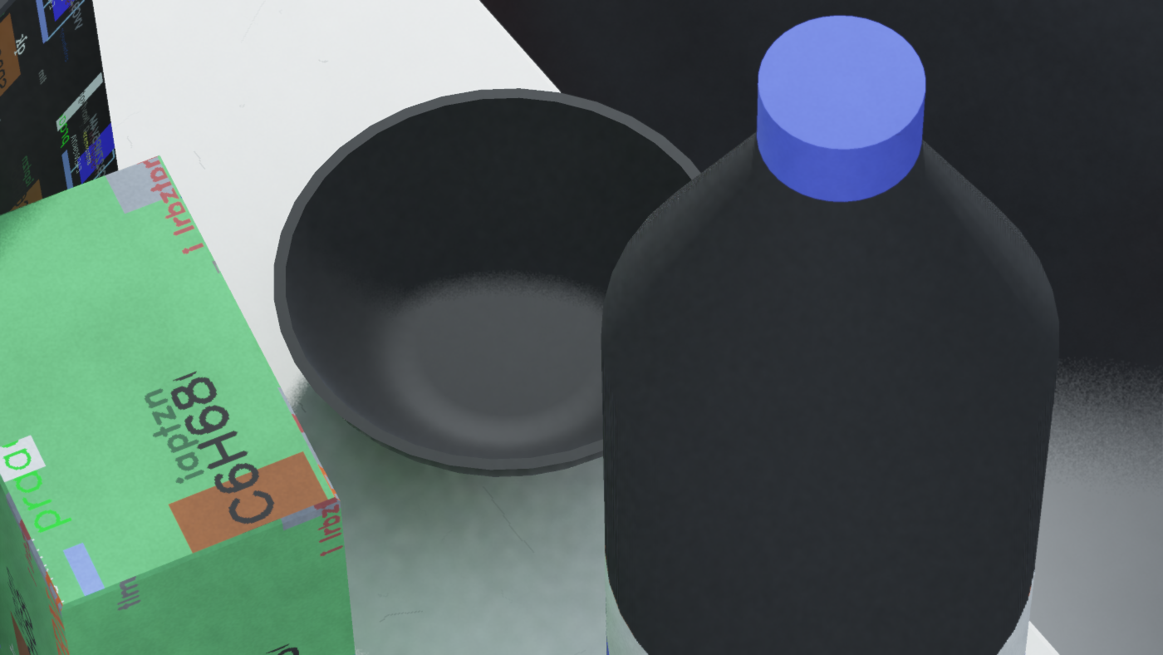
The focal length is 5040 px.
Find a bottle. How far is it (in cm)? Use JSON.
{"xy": [826, 385], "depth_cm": 92.8}
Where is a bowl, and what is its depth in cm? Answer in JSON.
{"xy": [470, 274], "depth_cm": 125.5}
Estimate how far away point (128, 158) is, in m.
1.282
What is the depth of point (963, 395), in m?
0.938
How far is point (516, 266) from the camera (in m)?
1.256
